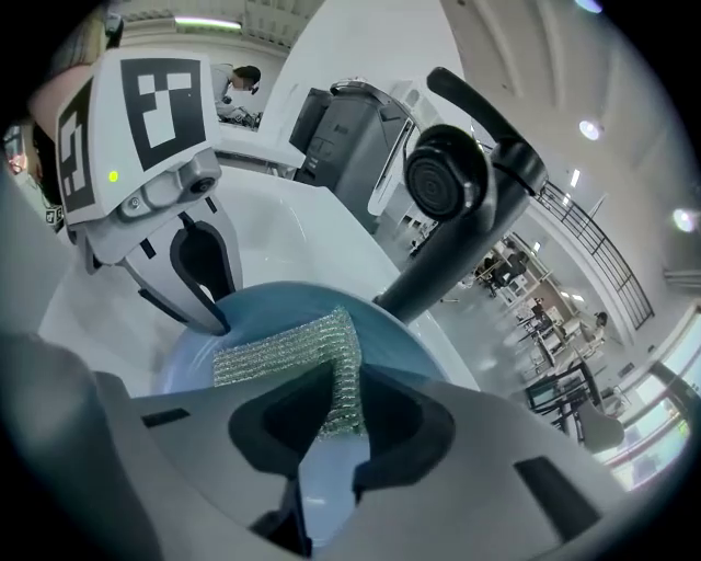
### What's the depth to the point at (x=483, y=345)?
1300 millimeters

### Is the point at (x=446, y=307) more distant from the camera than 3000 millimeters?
no

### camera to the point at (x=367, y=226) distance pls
1384 millimeters

